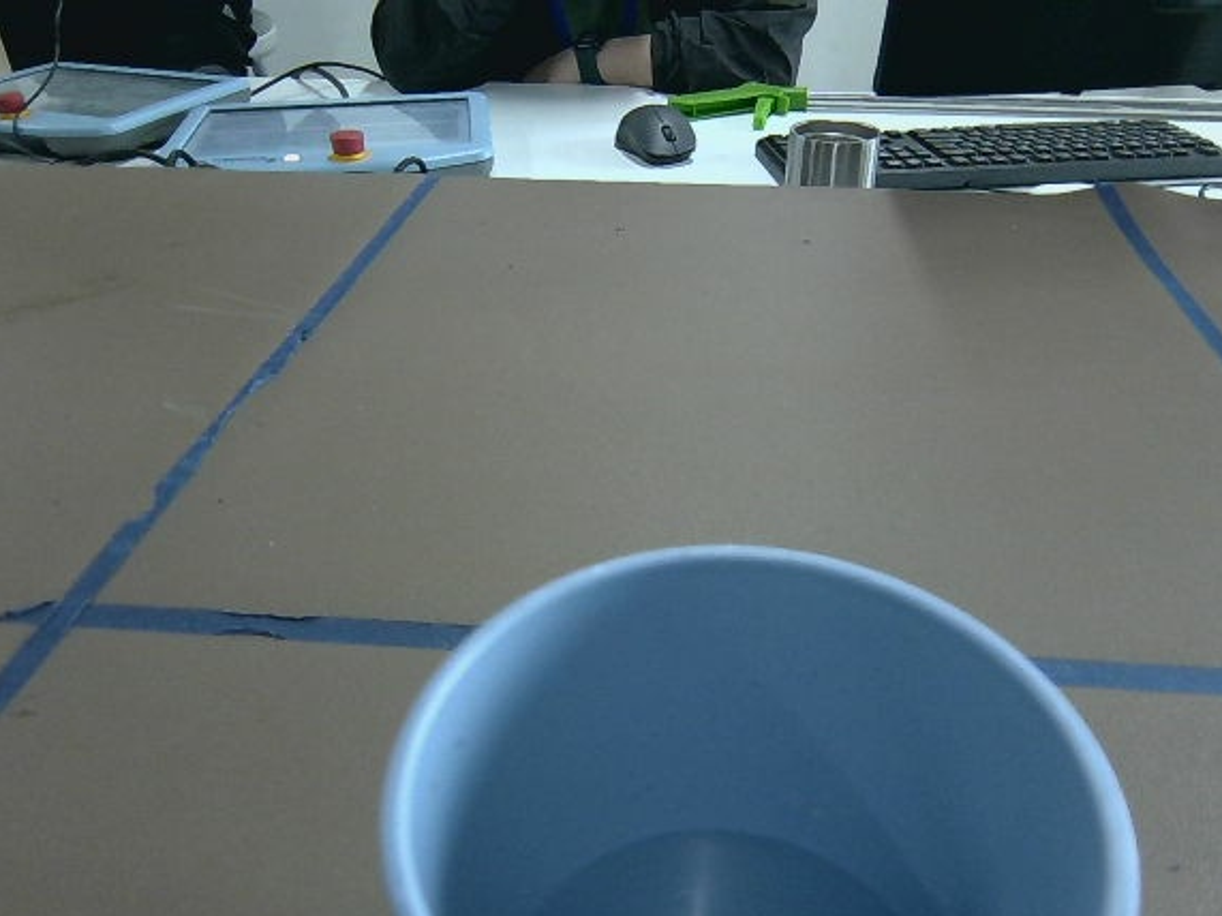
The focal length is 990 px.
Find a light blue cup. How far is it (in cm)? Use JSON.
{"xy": [767, 814], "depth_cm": 15.8}
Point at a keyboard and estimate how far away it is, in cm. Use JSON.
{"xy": [989, 144], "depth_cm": 94.9}
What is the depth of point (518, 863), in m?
0.14
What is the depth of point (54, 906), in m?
0.21
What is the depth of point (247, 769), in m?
0.24
